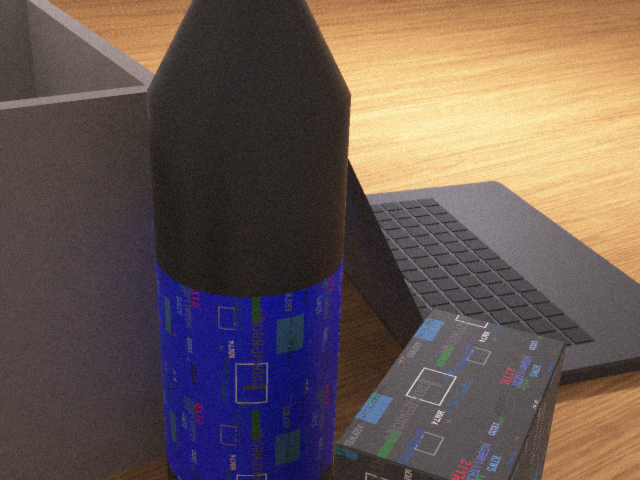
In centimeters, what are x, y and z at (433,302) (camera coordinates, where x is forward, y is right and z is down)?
(65.9, 8.6, 4.7)

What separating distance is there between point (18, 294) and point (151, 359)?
8.6 centimetres

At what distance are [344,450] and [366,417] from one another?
19mm

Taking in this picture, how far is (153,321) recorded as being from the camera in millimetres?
468

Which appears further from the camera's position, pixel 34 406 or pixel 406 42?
pixel 406 42

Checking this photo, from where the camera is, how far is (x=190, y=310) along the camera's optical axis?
0.383m

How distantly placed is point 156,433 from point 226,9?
26.3 cm

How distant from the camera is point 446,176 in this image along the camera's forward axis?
0.928 metres

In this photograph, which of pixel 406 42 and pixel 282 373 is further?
pixel 406 42

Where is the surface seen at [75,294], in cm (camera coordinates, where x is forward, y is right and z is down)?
(43.8, -12.3, 2.7)

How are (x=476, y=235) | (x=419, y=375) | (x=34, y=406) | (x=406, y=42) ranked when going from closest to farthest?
(x=419, y=375) → (x=34, y=406) → (x=476, y=235) → (x=406, y=42)

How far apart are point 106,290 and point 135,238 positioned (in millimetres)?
31

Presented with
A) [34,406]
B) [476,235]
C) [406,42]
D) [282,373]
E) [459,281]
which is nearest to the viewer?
[282,373]

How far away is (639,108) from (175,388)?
0.947 metres

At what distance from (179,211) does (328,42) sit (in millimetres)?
1144

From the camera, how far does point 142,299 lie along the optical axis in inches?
18.09

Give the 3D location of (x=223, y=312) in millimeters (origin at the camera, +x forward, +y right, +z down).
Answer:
(376, -42, 31)

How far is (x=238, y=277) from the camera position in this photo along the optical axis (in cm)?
36.8

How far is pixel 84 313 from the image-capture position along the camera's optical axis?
1.460ft

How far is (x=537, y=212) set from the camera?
820mm

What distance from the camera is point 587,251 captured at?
0.749 meters

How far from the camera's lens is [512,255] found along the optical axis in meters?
0.737

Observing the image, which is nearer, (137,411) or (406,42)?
(137,411)
